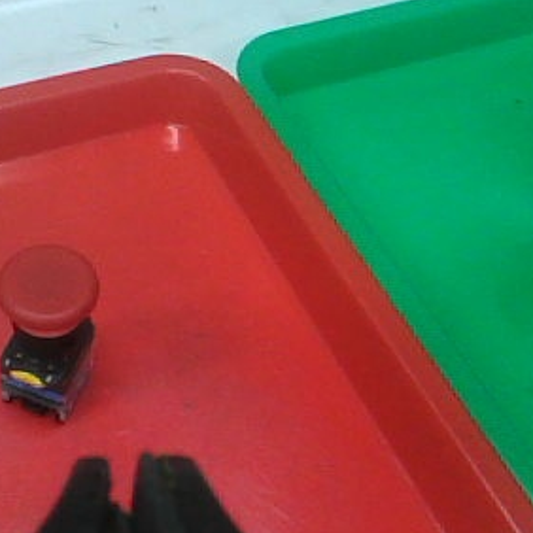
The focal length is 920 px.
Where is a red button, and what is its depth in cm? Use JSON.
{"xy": [48, 288], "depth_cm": 34.0}
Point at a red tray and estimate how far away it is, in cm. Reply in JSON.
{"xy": [257, 356], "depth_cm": 42.0}
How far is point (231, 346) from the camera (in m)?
0.423
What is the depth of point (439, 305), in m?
0.447
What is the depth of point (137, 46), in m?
0.544
